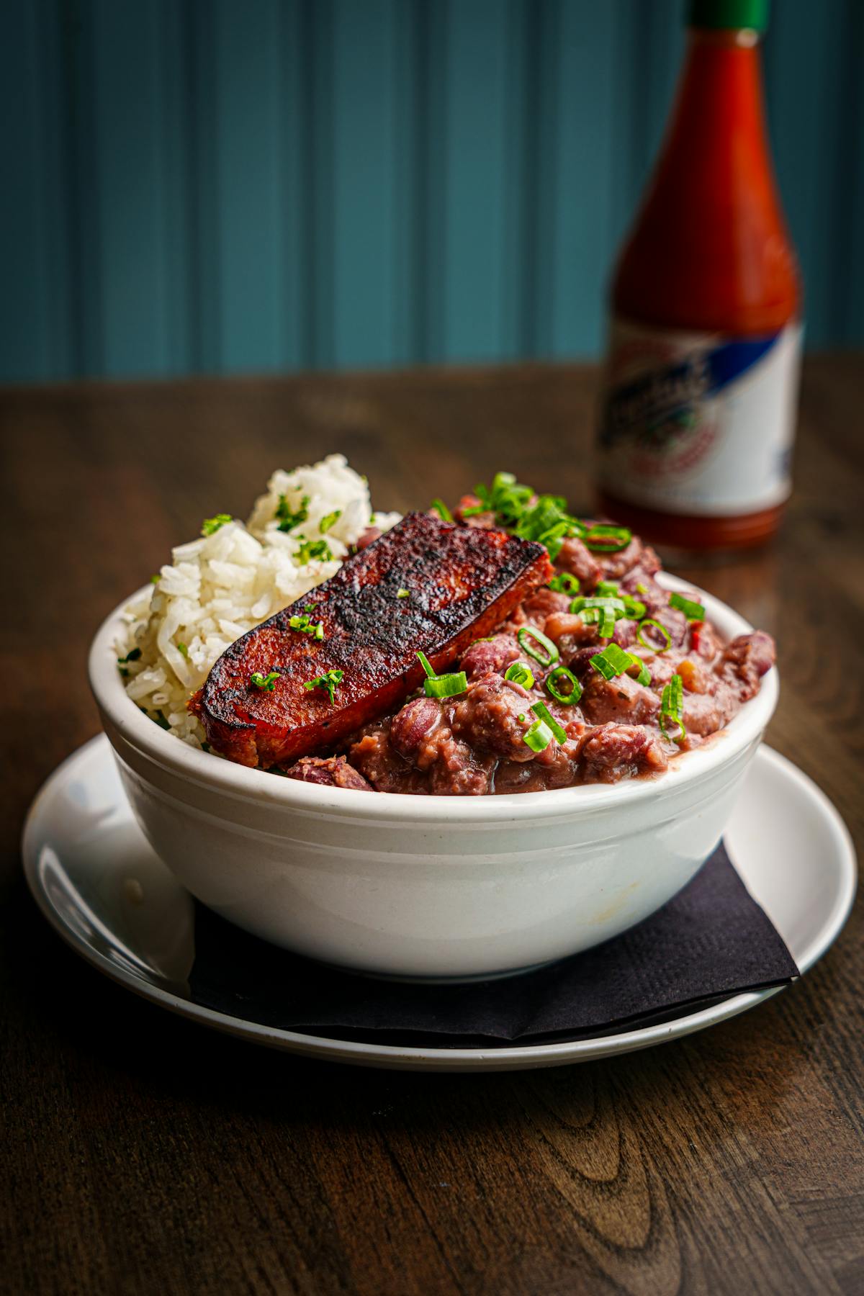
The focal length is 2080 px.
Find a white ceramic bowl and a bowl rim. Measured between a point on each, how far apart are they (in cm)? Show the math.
White ceramic bowl: at (426, 845), depth: about 44.6 cm
Bowl rim: at (420, 805), depth: about 44.0 cm
Difference in the image plane: about 0.9 cm
Depth difference = 44.6 - 44.0 = 0.6 cm
Distance = sqrt(difference in the image plane^2 + depth difference^2) = sqrt(0.9^2 + 0.6^2) = 1.1 cm
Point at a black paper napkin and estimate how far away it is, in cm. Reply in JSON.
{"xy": [510, 1006], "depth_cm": 47.8}
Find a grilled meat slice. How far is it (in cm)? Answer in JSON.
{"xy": [364, 638], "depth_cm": 47.8}
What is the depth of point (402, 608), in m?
0.48
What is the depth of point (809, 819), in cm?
54.8
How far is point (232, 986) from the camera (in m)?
0.48
